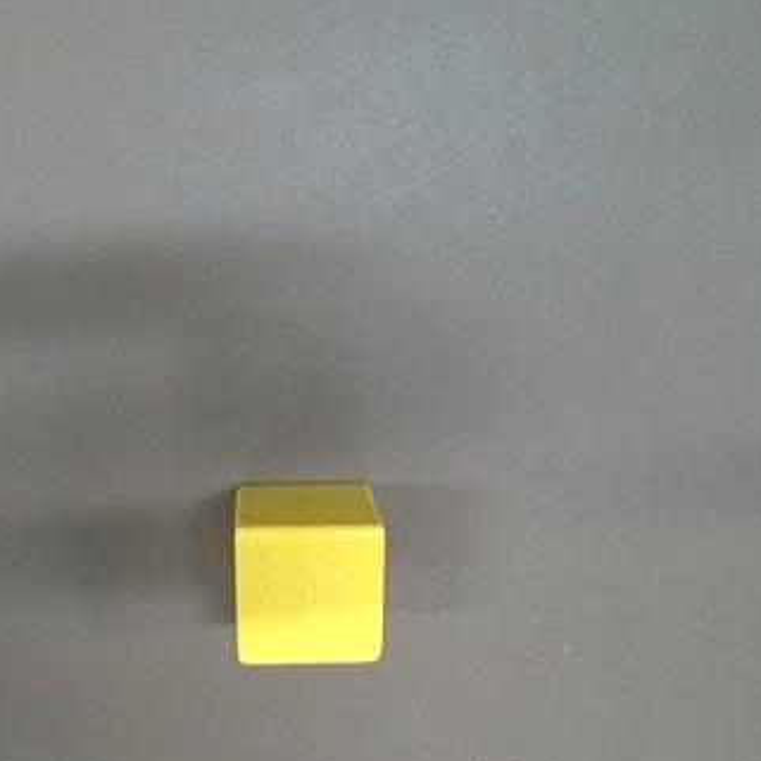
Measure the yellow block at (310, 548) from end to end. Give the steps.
Physical size ≈ 6.5 cm
Edges: (310, 483), (310, 662)
Size in pixels = 662 - 483 = 179 px
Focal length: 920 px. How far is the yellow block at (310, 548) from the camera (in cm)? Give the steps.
Distance = focal length * physical size / size in pixels = 920 * 6.5 / 179 = 33.4 cm
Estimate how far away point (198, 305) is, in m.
0.330
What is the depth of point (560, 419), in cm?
34.3
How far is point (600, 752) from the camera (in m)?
0.381
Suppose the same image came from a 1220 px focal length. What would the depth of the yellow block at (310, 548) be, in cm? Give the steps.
Distance = focal length * physical size / size in pixels = 1220 * 6.5 / 179 = 44.3 cm
